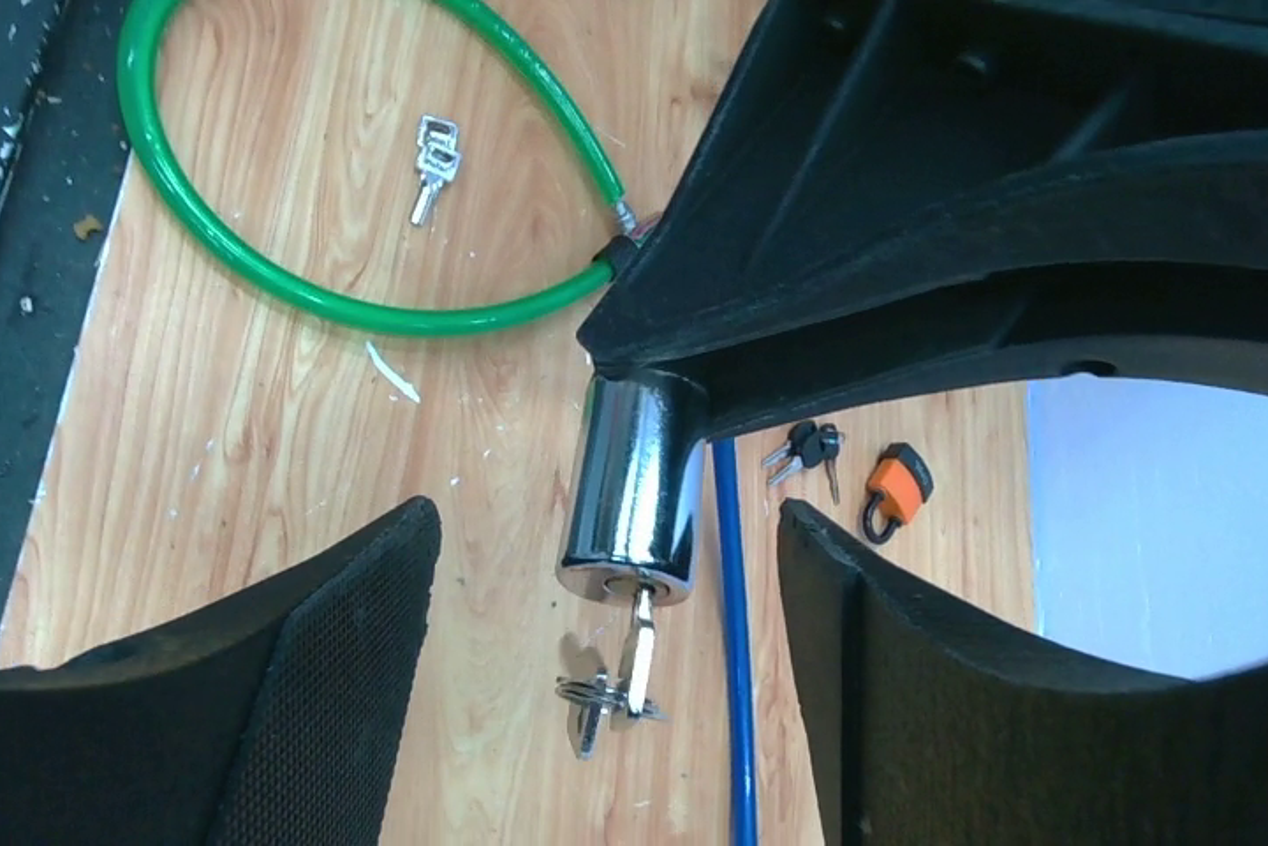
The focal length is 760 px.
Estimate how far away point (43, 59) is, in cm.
26.7
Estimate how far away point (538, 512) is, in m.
0.365
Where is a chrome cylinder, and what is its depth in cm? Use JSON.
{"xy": [638, 471], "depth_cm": 13.4}
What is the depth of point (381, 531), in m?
0.122
